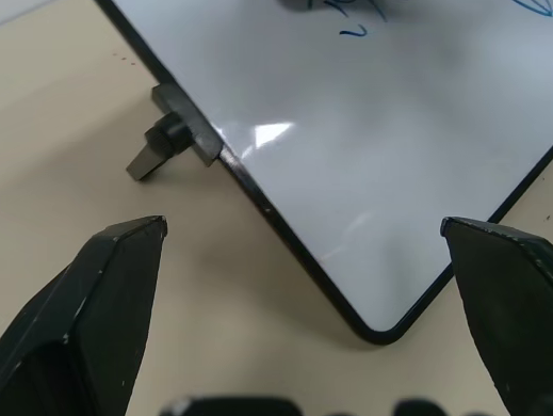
At what distance from the camera does pixel (347,193) appear? Measure in cm.
16.0
Looking at this photo, what's the depth of pixel (539,118)? Measure in cm.
20.4
I want to know how far the drawings @ (355,31) is from the camera. Measure in cm.
17.3
What's the distance to pixel (307,219) from the camera position? Measure in cm.
15.3
Is pixel (140,351) or is pixel (485,190) the farther one from the camera?
pixel (485,190)
Could you work out the distance between pixel (504,73) and the drawings @ (355,31)? Measure in cm.
8.3
How far into the scene is pixel (97,262), counting from the camera? Measure in cm.
7.0
